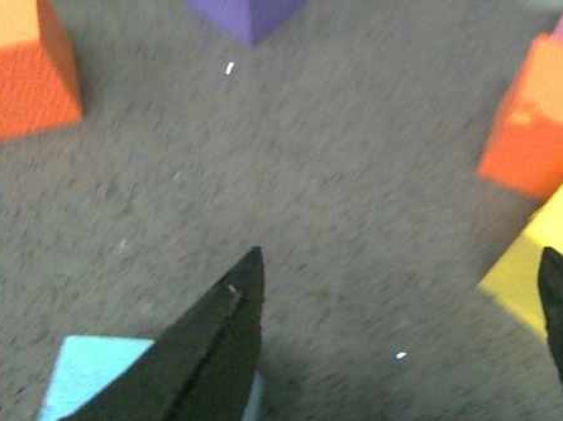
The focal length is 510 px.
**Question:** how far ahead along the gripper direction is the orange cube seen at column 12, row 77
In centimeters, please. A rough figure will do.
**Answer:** 16 centimeters.

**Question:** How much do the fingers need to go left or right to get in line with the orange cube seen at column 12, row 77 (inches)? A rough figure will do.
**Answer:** From here, 7 inches left.

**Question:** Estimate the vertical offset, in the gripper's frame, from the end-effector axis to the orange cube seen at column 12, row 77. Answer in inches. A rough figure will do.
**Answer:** Move the gripper 1 inch down.

